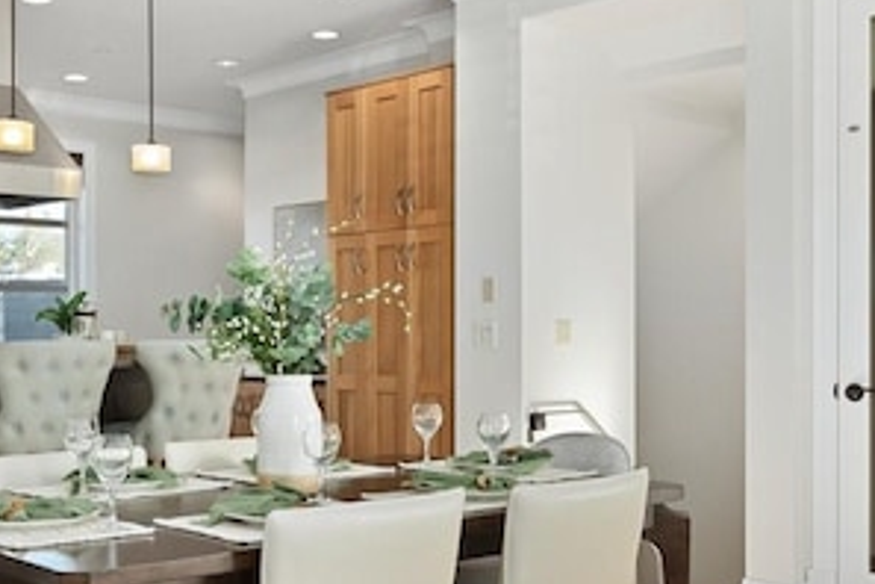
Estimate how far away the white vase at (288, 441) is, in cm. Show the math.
Edges: (290, 375), (290, 488)
Real span ≈ 24.9 cm
Apparent span = 488 − 375 = 113 px
Focal length ≈ 1220 px
Distance = focal length × real span ÷ apparent span = 1220 × 24.9 ÷ 113 = 268.8 cm
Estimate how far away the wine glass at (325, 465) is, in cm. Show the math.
Edges: (322, 421), (322, 499)
Real span ≈ 16.9 cm
Apparent span = 499 − 421 = 78 px
Distance = focal length × real span ÷ apparent span = 1220 × 16.9 ÷ 78 = 264.3 cm
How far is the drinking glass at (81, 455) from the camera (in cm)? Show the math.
Edges: (81, 417), (81, 494)
Real span ≈ 15.4 cm
Apparent span = 494 − 417 = 77 px
Distance = focal length × real span ÷ apparent span = 1220 × 15.4 ÷ 77 = 244.0 cm
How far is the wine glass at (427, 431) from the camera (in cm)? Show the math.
Edges: (427, 401), (427, 462)
Real span ≈ 14.6 cm
Apparent span = 462 − 401 = 61 px
Distance = focal length × real span ÷ apparent span = 1220 × 14.6 ÷ 61 = 292.0 cm
